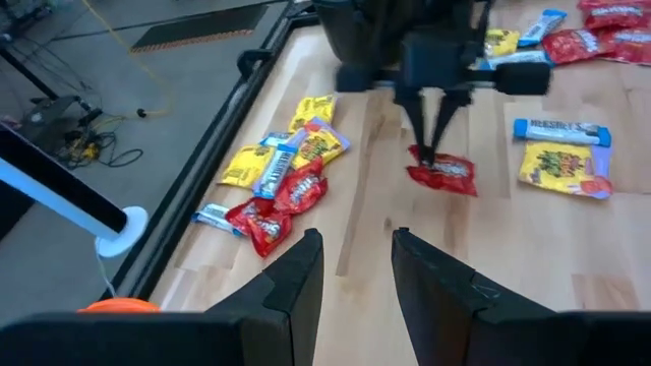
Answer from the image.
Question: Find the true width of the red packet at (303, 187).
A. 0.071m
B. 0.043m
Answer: A. 0.071m

